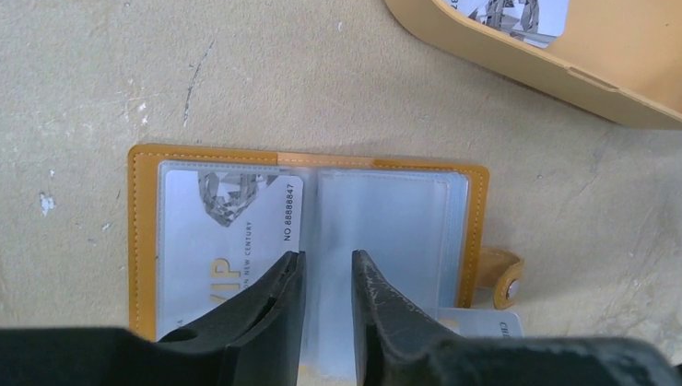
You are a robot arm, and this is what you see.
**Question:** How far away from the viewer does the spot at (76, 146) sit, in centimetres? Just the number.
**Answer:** 15.6

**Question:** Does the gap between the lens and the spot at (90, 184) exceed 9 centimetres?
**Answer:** yes

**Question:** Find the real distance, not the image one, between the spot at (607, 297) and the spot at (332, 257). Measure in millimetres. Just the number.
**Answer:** 170

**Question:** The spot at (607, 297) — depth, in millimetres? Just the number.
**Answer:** 224

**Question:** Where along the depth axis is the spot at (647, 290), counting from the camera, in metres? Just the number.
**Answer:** 0.230

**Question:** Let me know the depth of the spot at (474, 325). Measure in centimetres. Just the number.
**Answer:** 14.2

